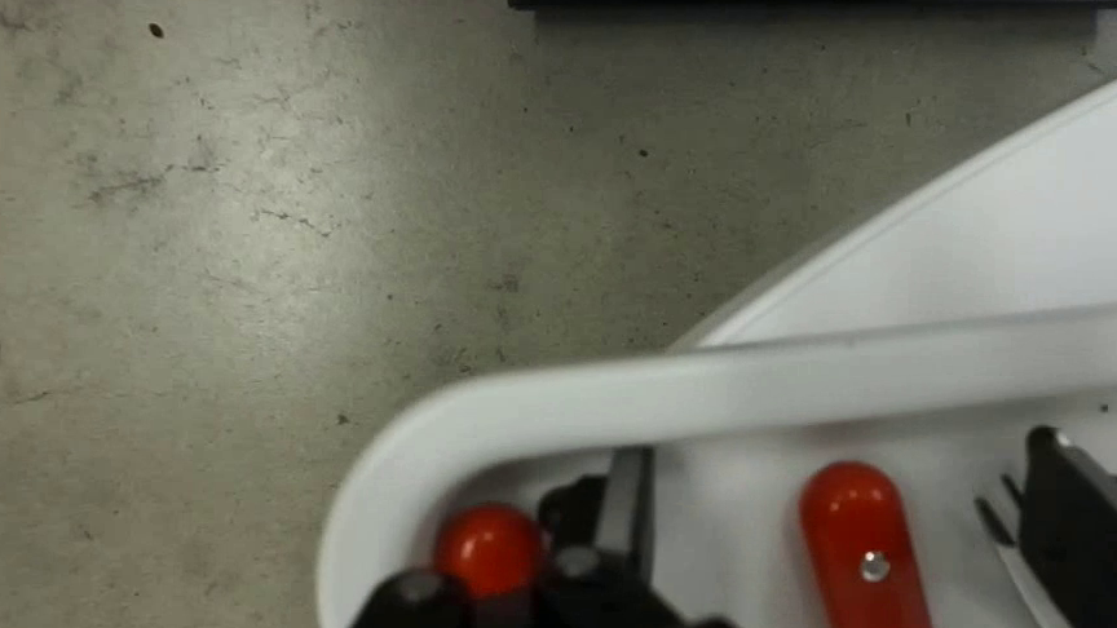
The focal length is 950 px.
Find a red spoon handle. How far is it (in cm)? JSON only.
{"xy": [874, 620], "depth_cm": 15.6}
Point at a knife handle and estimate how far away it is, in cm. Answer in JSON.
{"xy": [494, 551], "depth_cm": 14.6}
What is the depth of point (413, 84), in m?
0.85
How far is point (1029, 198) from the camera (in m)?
0.17
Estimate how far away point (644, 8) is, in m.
0.87
